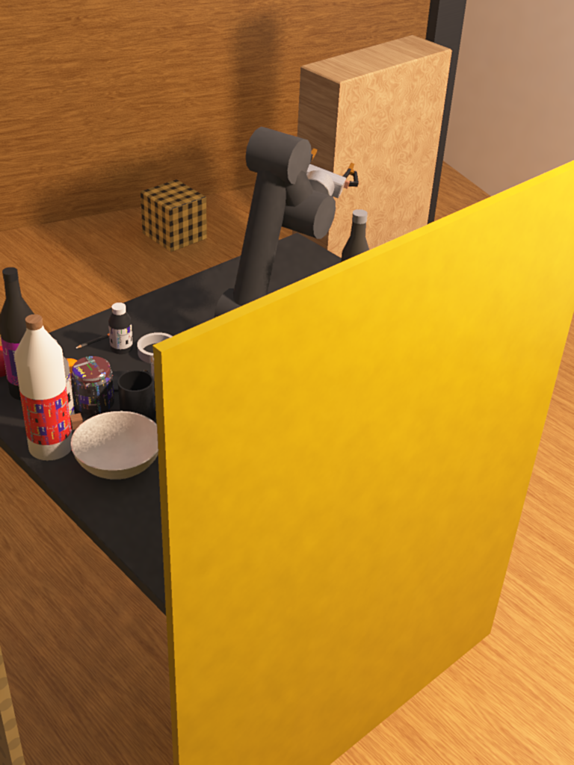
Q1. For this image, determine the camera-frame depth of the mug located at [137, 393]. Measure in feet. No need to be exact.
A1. ~7ft

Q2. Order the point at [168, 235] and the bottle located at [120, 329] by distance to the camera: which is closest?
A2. the bottle located at [120, 329]

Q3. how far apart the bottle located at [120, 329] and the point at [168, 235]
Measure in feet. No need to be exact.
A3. ~7ft

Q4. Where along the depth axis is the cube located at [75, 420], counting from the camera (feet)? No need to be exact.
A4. ~7ft

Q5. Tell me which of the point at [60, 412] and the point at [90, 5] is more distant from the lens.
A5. the point at [90, 5]

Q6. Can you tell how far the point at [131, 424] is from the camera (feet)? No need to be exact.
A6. ~7ft

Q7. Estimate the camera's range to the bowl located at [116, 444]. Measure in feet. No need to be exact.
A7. ~7ft

